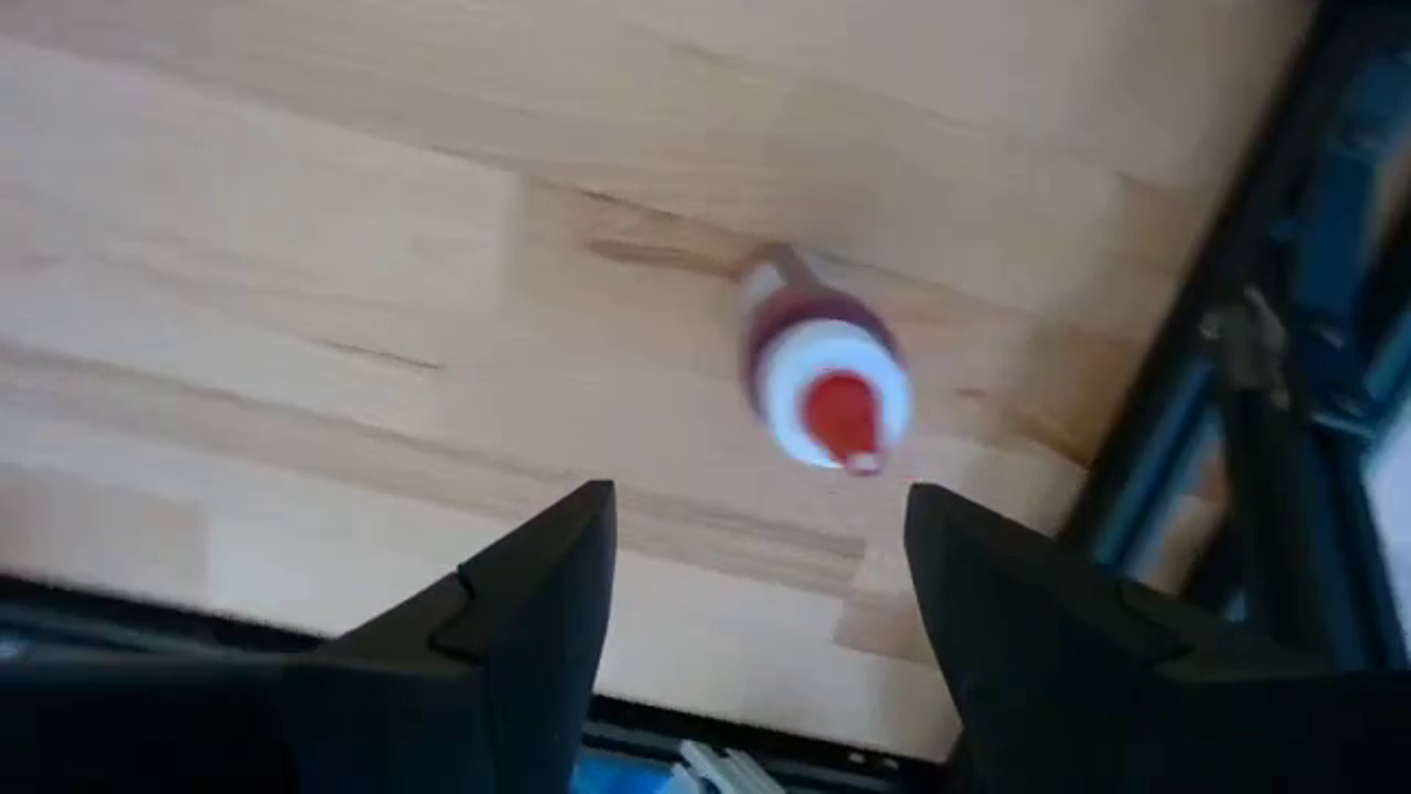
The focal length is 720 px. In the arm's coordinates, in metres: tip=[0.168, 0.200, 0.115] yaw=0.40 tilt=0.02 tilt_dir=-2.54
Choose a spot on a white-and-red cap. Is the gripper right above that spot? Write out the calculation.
White-and-red cap: pixel (816, 380)
Where the gripper would land: (757, 419)
Error right in the image ≈ 0.010 m
Error up in the image ≈ 0.011 m
Image right, in the arm's axes = (cos(yaw), sin(yaw)) = (cos(0.40), sin(0.40)) = (0.921, 0.389)
Image up, in the arm's axes = (-sin(yaw), cos(yaw)) = (-0.389, 0.921)
Move = error right * image right + error up * image up = 0.010 * (0.921, 0.389) + 0.011 * (-0.389, 0.921) = (0.005, 0.014) m
Goal = tip + move = (0.168, 0.200) + (0.005, 0.014) = (0.173, 0.214) m
Distance to move = sqrt(0.005^2 + 0.014^2) = 0.015 m
Lined up (within 0.02 m)? 0.015 < 0.02, so yes
